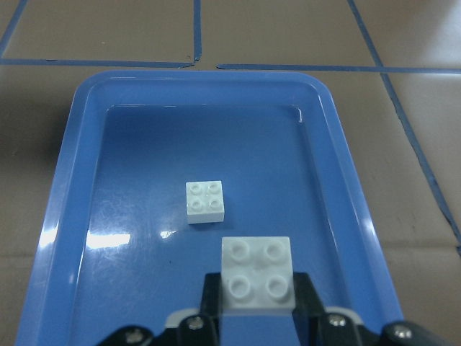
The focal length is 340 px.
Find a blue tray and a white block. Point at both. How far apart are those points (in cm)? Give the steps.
Blue tray: pixel (122, 259), depth ≈ 27.7 cm
White block: pixel (256, 267), depth ≈ 14.8 cm
Difference across the image ≈ 10.6 cm
Depth difference = 27.7 − 14.8 = 12.9 cm
Total distance = √(difference across the image² + depth difference²) = √(10.6² + 12.9²) = 16.7 cm
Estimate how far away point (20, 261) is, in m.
0.271
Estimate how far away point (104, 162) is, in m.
0.327
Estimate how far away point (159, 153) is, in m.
0.338
